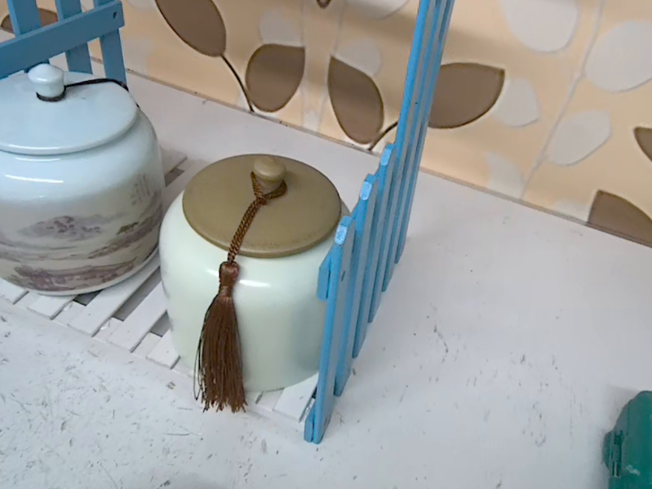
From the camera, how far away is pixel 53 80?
0.370m

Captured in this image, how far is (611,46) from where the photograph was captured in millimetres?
513

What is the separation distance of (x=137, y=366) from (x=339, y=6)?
15.24 inches

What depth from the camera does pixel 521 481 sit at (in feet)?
1.197

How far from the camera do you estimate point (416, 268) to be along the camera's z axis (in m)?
0.512

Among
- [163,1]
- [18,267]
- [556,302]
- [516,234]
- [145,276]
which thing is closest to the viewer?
[18,267]

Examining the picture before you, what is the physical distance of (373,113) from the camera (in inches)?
24.80

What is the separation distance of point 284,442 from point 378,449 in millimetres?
63

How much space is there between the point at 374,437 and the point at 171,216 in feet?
0.630

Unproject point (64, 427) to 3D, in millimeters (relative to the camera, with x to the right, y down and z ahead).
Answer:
(-162, 108, 370)

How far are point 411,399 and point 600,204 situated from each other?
352mm

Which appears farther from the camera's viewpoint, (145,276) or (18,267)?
(145,276)

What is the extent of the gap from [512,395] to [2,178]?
1.219 feet

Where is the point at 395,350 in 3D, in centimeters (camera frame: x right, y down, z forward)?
(5.9, 7.9, 43.7)

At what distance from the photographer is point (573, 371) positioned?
0.439m

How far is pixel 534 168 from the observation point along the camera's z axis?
0.605m

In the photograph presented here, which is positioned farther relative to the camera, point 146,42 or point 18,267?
point 146,42

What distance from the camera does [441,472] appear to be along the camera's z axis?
14.36 inches

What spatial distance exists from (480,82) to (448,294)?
0.231m

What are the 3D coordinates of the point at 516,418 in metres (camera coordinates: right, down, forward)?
(0.145, 0.122, 0.401)

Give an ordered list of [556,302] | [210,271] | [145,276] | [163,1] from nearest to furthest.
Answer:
[210,271], [145,276], [556,302], [163,1]

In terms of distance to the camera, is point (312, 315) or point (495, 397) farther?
point (495, 397)

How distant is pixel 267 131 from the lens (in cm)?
66.3
